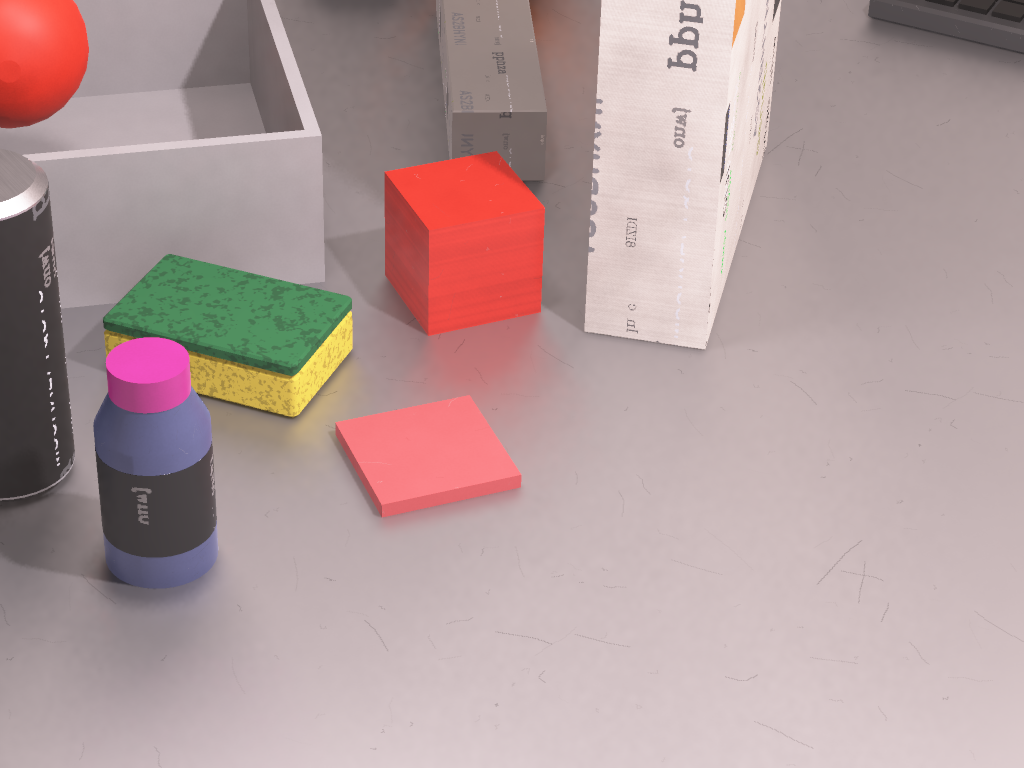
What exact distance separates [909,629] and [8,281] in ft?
1.175

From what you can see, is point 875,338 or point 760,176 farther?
point 760,176

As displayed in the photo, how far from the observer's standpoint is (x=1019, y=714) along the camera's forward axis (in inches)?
32.96

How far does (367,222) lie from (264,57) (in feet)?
0.339

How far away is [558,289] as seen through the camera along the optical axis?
1.063 m

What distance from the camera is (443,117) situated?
1.195 metres

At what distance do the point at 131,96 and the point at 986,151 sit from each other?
435 mm

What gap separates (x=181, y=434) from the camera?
850 mm

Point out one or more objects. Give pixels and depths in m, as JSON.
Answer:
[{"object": "box", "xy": [493, 83], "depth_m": 1.143}, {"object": "cube", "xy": [463, 242], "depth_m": 1.009}]

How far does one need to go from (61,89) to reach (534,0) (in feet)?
1.144

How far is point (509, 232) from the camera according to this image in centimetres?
101.6

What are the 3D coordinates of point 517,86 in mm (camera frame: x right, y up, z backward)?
(3, 145, -1141)

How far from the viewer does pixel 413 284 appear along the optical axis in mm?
1033

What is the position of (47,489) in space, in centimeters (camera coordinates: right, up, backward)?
(-18.4, -4.2, -92.8)

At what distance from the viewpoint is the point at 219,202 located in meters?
1.028

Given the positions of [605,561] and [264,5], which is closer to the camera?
[605,561]

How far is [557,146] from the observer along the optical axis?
1.173 metres

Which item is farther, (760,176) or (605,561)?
(760,176)
